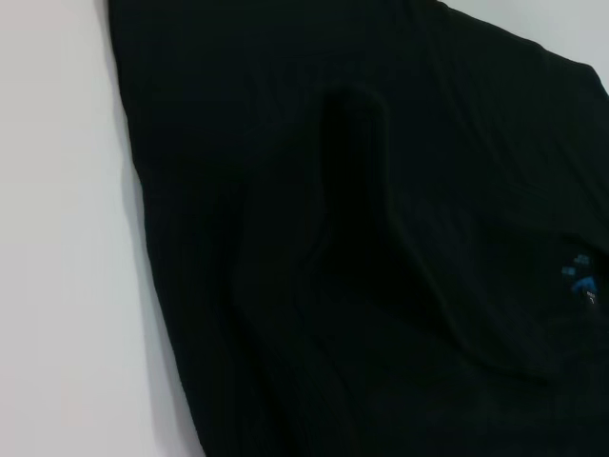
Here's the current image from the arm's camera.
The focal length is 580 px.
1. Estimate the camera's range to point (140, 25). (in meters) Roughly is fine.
0.29 meters
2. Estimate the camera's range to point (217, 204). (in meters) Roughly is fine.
0.26 meters
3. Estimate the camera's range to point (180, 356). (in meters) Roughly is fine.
0.21 meters
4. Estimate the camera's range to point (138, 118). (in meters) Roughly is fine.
0.26 meters
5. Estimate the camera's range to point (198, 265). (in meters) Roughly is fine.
0.23 meters
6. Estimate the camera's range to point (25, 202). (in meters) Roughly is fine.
0.21 meters
